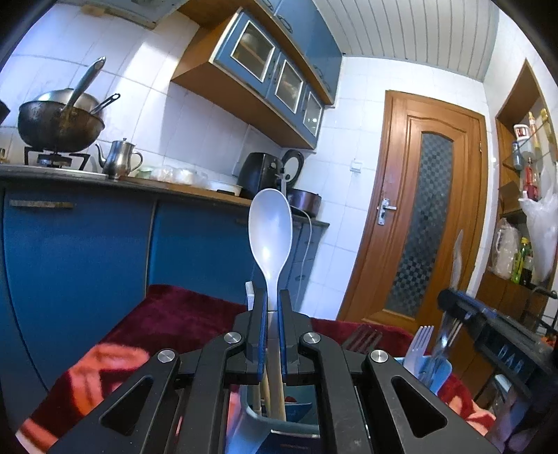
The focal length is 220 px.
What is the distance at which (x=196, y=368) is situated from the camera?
6.5 centimetres

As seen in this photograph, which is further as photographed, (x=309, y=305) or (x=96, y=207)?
(x=309, y=305)

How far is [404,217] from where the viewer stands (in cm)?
122.6

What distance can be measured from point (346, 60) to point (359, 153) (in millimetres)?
999

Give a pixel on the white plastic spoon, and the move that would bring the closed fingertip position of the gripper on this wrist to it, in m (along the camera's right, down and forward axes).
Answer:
(270,232), offset (-0.002, -0.039, 0.006)

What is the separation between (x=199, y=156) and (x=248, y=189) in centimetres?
33.5

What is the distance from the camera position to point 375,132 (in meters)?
1.312

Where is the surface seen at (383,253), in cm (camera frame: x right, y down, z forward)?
(72.4, 9.3, 129.9)

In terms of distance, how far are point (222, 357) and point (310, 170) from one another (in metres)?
1.637

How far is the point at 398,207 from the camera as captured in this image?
1244mm

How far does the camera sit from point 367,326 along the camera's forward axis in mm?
430

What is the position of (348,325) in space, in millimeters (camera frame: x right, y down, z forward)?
(160, 187, 420)

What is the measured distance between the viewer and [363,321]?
1.342 m

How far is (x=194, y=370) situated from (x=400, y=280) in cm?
148.8

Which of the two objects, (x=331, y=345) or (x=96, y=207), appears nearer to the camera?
(x=331, y=345)

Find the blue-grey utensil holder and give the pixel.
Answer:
[279,424]

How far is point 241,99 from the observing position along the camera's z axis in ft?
3.036

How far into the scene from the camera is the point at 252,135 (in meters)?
1.345

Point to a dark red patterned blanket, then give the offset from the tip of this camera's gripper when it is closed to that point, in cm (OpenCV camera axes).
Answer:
(181, 321), offset (-14.4, 9.5, 16.8)
